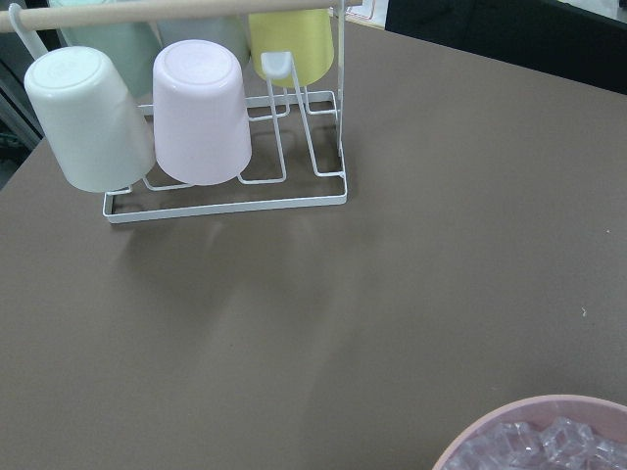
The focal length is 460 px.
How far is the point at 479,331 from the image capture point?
378 millimetres

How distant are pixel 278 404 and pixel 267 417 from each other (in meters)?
0.012

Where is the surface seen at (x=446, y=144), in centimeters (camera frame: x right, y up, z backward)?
(13.4, 9.5, -46.2)

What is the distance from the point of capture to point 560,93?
48.8 cm

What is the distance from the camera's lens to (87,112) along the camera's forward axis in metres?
0.303

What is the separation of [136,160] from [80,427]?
211mm

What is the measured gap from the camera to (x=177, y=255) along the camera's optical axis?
0.414 metres

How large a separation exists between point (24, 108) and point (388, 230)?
1.069 meters

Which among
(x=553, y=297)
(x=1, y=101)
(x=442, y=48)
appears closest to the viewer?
(x=553, y=297)

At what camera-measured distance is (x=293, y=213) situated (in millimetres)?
431

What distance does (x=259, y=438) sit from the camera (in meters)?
0.345

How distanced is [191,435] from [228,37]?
308 millimetres

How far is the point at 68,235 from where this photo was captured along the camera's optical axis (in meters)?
0.425

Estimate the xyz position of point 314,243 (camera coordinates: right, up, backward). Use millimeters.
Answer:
(1, -5, -416)

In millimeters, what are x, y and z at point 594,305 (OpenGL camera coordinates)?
(237, -58, -385)

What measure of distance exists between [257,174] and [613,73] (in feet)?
1.346

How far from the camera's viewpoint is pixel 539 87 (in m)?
0.492

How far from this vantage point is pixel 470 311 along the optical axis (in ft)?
1.263

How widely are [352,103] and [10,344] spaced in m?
0.392

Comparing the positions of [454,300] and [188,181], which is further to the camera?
[454,300]

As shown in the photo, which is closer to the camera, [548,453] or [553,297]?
[548,453]

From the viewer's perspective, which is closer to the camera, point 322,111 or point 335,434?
point 335,434

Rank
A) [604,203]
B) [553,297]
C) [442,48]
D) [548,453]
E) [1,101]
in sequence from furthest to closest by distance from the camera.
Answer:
[1,101] → [442,48] → [604,203] → [553,297] → [548,453]
